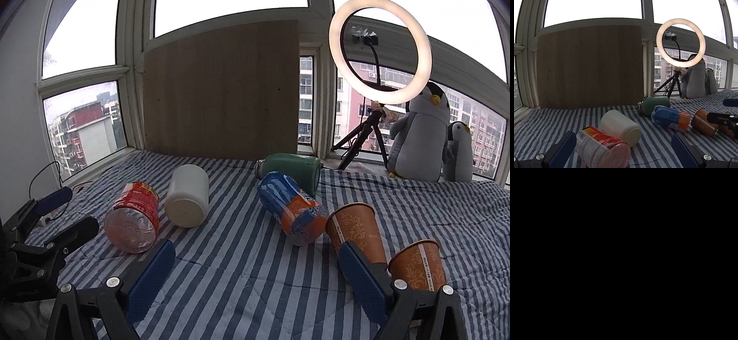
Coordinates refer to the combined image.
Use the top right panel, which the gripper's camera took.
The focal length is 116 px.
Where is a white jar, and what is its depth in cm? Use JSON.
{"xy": [622, 127], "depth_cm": 26.2}
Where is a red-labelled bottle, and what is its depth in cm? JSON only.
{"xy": [603, 152], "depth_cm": 16.6}
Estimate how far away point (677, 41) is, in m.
0.566
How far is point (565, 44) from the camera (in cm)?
46.7
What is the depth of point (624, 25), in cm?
49.2
